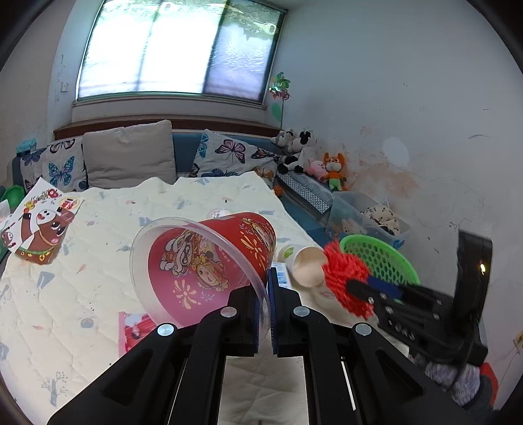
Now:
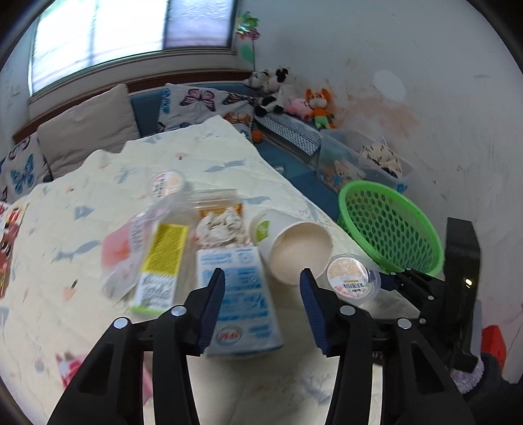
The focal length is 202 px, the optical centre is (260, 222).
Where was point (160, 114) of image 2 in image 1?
[196, 156]
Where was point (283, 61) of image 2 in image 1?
[307, 124]
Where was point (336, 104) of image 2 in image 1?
[349, 168]
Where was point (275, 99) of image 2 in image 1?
[296, 159]
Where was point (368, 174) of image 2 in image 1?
[369, 231]
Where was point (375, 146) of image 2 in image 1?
[378, 208]
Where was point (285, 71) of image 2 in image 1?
[308, 134]
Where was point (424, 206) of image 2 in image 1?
[418, 260]
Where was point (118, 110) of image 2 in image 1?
[161, 144]
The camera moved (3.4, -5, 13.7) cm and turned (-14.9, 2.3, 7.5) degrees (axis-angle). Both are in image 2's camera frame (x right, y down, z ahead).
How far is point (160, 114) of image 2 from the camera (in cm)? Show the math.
In image 1: (196, 156)
Lens distortion: too large to triangulate
Estimated depth ≈ 91.3 cm
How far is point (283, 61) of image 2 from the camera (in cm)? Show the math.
In image 1: (307, 124)
Lens distortion: too large to triangulate
Estimated depth ≈ 109.9 cm
